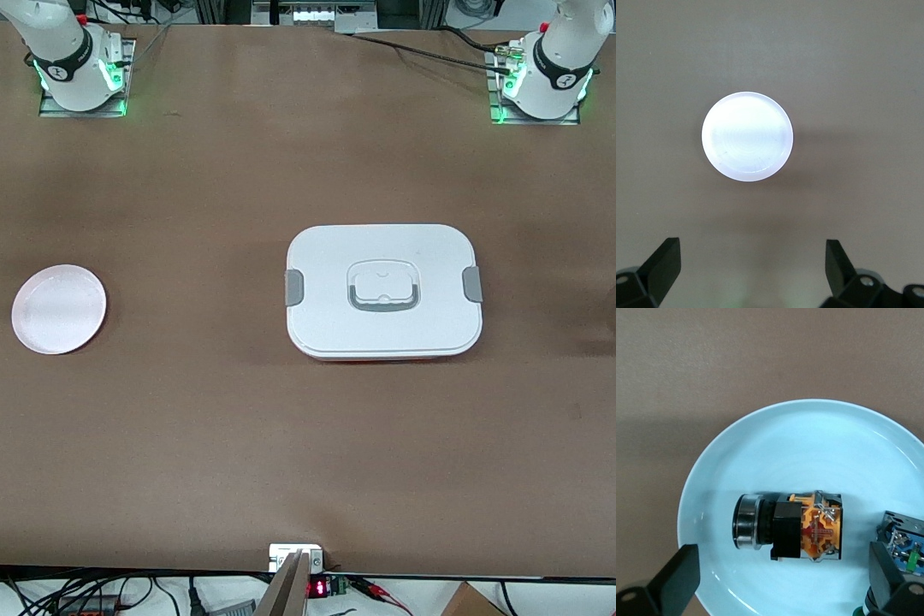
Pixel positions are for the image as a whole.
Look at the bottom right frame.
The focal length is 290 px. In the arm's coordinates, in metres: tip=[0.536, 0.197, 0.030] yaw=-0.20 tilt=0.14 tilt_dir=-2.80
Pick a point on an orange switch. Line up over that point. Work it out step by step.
Orange switch: at (790, 525)
Where the gripper would land: (789, 539)
Gap right in the picture: about 0.000 m
Gap up in the picture: about 0.008 m
Picture right, in the arm's axes = (cos(yaw), sin(yaw)) = (cos(-0.20), sin(-0.20)) = (0.980, -0.199)
Picture up, in the arm's axes = (-sin(yaw), cos(yaw)) = (0.199, 0.980)
Move = gap right * picture right + gap up * picture up = 0.000 * (0.980, -0.199) + 0.008 * (0.199, 0.980) = (0.002, 0.008) m
Target = tip + move = (0.536, 0.197) + (0.002, 0.008) = (0.538, 0.205) m
Distance to move = sqrt(0.002^2 + 0.008^2) = 0.008 m
Lined up before moving (within 0.02 m)? 0.008 < 0.02, so yes
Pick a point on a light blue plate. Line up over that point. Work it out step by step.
Light blue plate: at (786, 417)
Where the gripper would land: (789, 539)
Gap right in the picture: about -0.004 m
Gap up in the picture: about 0.072 m
Picture right, in the arm's axes = (cos(yaw), sin(yaw)) = (cos(-0.20), sin(-0.20)) = (0.980, -0.199)
Picture up, in the arm's axes = (-sin(yaw), cos(yaw)) = (0.199, 0.980)
Move = gap right * picture right + gap up * picture up = -0.004 * (0.980, -0.199) + 0.072 * (0.199, 0.980) = (0.010, 0.071) m
Target = tip + move = (0.536, 0.197) + (0.010, 0.071) = (0.546, 0.268) m
Distance to move = sqrt(0.010^2 + 0.071^2) = 0.072 m
Lined up before moving (within 0.02 m)? 0.072 >= 0.02, so no
